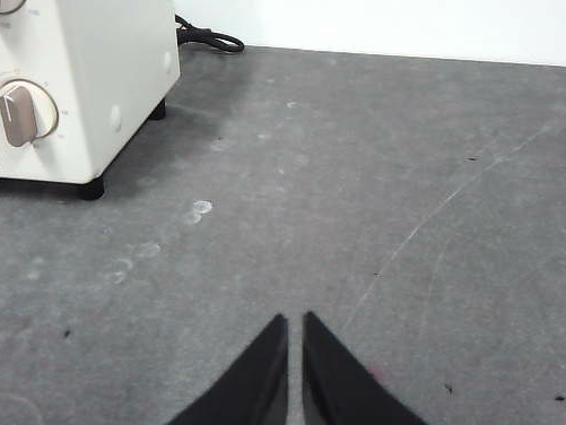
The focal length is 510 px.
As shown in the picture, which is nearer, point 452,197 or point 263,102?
point 452,197

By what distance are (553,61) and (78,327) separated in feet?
2.134

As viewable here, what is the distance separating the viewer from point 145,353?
259 millimetres

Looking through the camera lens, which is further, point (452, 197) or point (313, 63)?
point (313, 63)

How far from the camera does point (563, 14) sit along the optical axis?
0.622 metres

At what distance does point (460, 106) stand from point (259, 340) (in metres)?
0.494

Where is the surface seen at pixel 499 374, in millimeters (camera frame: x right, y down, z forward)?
(108, 80, 253)

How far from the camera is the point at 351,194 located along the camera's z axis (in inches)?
15.24

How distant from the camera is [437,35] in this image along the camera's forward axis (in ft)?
2.149

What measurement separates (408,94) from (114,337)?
420mm

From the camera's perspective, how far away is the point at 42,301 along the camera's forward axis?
0.287m

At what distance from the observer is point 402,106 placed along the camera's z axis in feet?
1.750

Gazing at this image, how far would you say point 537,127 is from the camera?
0.499 metres

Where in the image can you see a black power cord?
[206, 38]

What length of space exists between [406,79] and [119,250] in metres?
0.416

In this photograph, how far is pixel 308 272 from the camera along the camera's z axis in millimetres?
312

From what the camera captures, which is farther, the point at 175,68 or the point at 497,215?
the point at 175,68

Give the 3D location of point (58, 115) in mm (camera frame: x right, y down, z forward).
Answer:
(-135, -58, 311)
